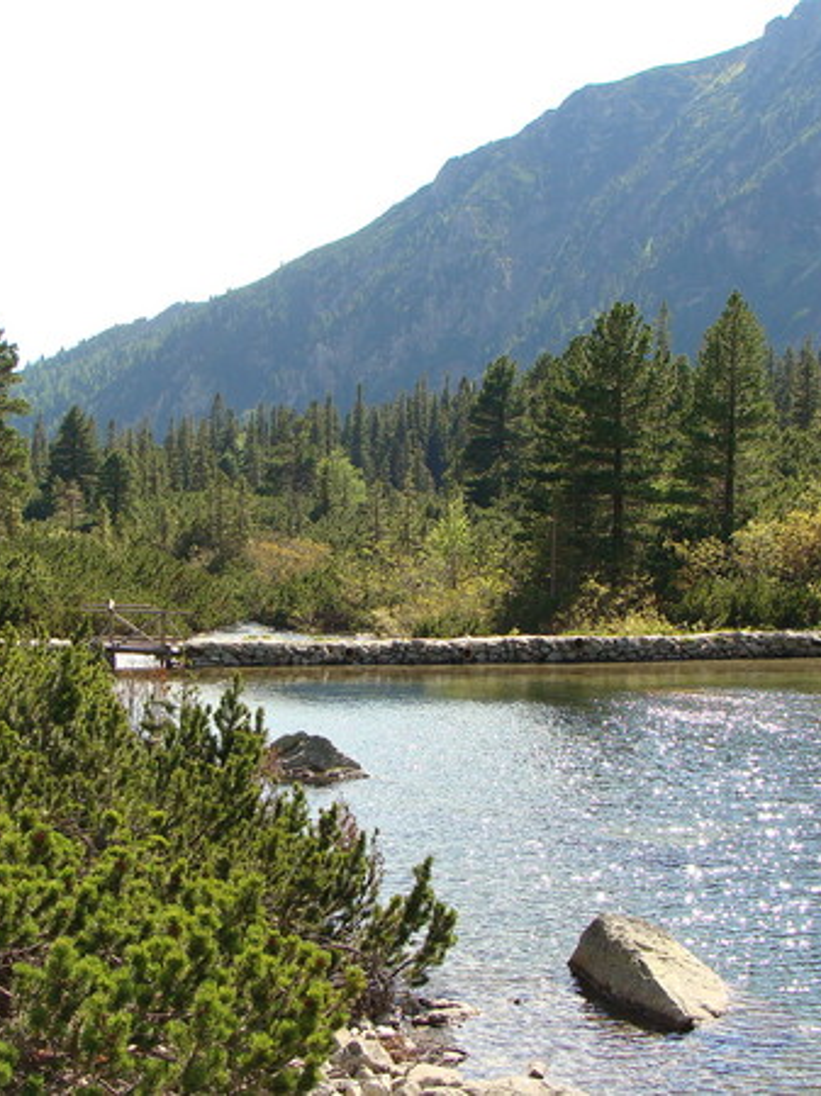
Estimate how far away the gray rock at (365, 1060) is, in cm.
809.8
